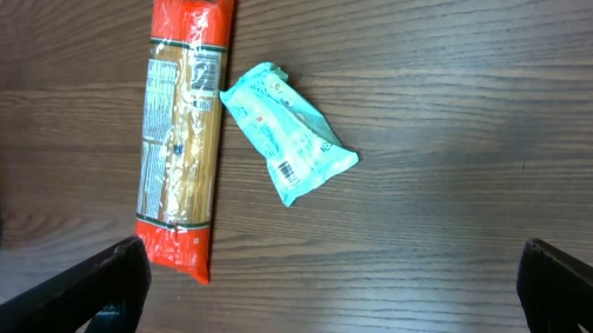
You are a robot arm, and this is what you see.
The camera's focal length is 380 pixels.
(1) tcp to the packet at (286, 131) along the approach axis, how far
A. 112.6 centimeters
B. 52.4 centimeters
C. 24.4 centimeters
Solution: C
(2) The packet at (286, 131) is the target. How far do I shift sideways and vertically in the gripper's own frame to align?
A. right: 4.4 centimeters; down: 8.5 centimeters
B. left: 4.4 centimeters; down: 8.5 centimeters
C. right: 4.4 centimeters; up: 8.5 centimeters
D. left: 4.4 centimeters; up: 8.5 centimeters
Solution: B
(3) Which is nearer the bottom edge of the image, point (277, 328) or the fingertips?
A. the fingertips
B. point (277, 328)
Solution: B
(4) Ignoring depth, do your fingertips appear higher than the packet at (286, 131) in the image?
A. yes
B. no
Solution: B
